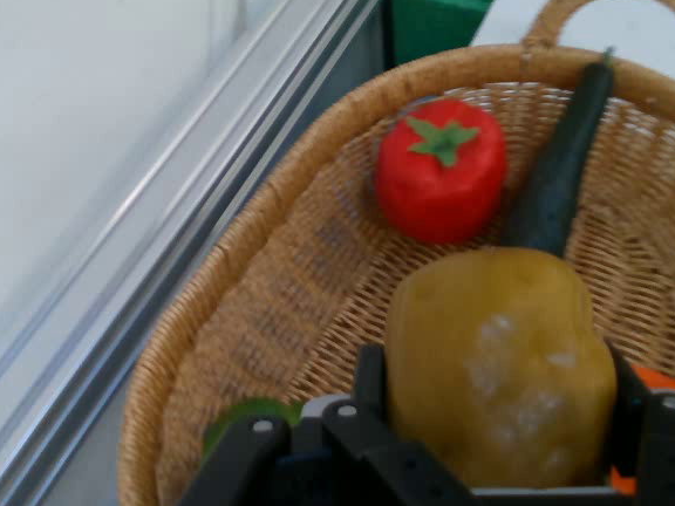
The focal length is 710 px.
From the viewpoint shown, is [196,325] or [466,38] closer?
[196,325]

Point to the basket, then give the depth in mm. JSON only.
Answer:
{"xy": [246, 278], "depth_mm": 358}

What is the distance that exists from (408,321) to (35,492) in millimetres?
344

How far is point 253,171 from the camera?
0.541m

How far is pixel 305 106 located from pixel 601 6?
237 mm

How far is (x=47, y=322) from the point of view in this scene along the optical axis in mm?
443

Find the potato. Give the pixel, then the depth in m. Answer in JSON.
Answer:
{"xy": [491, 371], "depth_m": 0.146}

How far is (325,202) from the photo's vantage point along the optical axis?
15.35 inches

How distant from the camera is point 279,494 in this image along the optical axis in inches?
5.12

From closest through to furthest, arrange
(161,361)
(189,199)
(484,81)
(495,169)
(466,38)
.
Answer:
1. (161,361)
2. (495,169)
3. (484,81)
4. (189,199)
5. (466,38)

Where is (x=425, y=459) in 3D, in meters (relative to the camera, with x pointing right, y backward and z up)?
(0.014, -0.110, -0.032)

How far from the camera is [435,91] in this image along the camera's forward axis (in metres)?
0.400

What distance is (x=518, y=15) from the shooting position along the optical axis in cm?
53.7

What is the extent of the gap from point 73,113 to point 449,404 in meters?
0.388

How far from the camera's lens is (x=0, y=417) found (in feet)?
1.337

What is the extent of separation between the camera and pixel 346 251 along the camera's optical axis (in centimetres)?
40.0

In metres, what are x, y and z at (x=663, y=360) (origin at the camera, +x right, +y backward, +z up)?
(0.164, -0.356, -0.054)

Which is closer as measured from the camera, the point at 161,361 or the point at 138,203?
the point at 161,361

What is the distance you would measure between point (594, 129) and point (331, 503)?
288mm
